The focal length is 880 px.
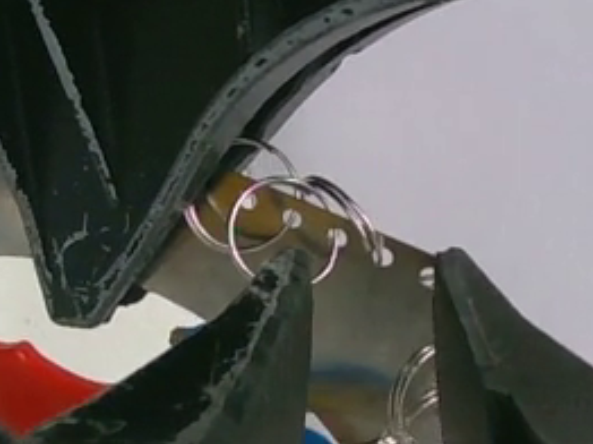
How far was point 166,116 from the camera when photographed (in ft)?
0.535

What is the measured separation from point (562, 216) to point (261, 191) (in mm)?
641

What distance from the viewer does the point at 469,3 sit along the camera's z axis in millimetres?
868

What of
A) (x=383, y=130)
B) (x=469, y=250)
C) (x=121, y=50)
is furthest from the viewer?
(x=383, y=130)

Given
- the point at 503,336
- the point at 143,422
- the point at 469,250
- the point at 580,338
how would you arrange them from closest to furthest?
the point at 143,422, the point at 503,336, the point at 580,338, the point at 469,250

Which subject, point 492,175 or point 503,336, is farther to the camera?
point 492,175

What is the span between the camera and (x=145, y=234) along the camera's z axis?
0.573 ft

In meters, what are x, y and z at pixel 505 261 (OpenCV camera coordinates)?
(0.190, 0.036, 0.786)

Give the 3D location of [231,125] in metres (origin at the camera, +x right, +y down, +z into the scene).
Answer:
(-0.011, -0.017, 0.157)

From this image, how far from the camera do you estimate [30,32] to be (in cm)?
16.9

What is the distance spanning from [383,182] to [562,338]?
23.4cm

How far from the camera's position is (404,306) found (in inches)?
6.80

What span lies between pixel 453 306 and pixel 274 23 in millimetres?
57

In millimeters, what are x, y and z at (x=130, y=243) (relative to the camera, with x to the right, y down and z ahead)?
(-32, 4, 177)

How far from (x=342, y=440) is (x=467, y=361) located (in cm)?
8.7

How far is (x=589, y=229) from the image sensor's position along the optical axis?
2.472 feet

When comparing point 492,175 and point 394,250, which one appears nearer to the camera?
point 394,250

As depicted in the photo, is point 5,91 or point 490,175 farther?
point 490,175

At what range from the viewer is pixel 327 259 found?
17.4 cm

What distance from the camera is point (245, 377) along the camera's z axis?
9.1 centimetres

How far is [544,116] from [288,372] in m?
0.735

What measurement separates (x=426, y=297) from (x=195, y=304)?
0.049 m

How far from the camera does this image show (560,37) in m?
0.809
